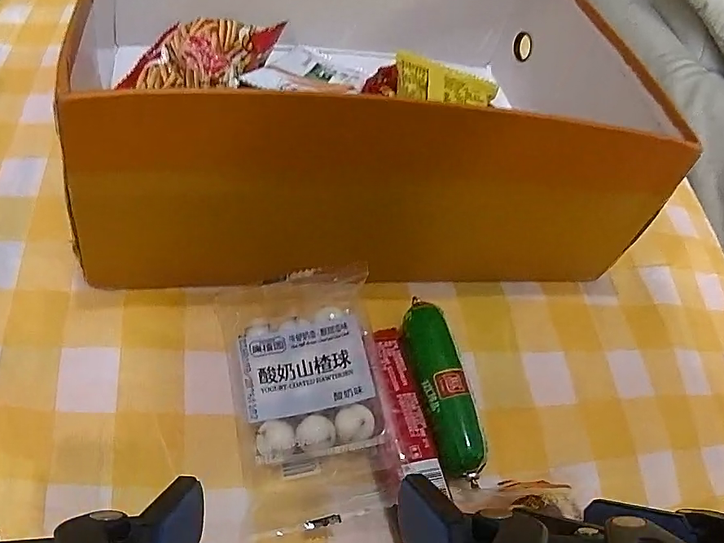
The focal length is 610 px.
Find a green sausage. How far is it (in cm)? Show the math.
Location: (445, 391)
Opposite edges: (421, 398), (467, 383)
Size in pixels = sqrt((467 - 421)**2 + (398 - 383)**2) = 48 px
Actual size ~ 2.2 cm
Depth = focal length * actual size / size in pixels = 610 * 2.2 / 48 = 28.0 cm
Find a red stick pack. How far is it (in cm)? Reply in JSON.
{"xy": [404, 404], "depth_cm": 26.2}
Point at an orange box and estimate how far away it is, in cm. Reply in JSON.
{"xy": [355, 192], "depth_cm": 24.6}
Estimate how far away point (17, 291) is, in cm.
27.0
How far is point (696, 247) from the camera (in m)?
0.379
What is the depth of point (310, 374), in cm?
24.9
